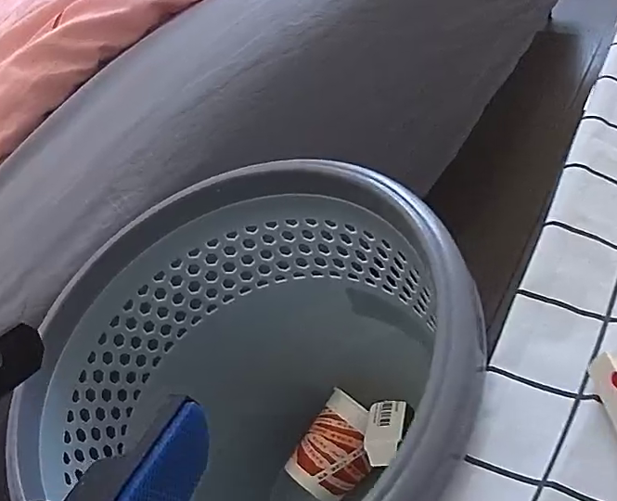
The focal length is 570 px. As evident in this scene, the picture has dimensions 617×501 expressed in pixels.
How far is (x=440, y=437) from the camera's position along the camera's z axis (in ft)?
0.626

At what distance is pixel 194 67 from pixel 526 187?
2.105ft

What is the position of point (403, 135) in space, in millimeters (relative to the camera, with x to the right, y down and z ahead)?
(101, -125, 605)

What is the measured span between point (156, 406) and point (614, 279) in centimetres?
31.3

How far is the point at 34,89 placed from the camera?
49.7 cm

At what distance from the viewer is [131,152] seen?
1.407 ft

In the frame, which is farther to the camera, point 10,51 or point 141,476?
point 10,51

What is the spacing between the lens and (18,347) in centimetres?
18.1

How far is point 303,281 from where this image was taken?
1.302 feet

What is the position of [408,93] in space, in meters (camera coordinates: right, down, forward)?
(0.105, -0.171, 0.595)

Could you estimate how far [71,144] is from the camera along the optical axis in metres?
0.451

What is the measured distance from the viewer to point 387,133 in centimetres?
58.3

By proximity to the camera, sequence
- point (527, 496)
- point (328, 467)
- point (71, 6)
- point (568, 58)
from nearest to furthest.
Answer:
point (527, 496), point (328, 467), point (71, 6), point (568, 58)

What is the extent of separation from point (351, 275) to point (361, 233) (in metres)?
0.053

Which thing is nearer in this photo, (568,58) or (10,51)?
(10,51)

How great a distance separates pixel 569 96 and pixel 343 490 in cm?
91.7

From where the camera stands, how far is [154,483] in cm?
9.1

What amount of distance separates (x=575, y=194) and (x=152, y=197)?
0.297 m

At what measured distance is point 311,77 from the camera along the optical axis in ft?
1.630

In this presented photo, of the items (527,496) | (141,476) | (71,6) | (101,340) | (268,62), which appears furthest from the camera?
(71,6)

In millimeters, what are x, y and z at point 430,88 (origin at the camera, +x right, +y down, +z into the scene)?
(135, -185, 621)

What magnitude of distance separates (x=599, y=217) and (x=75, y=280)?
308 mm

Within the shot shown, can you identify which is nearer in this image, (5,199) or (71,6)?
(5,199)
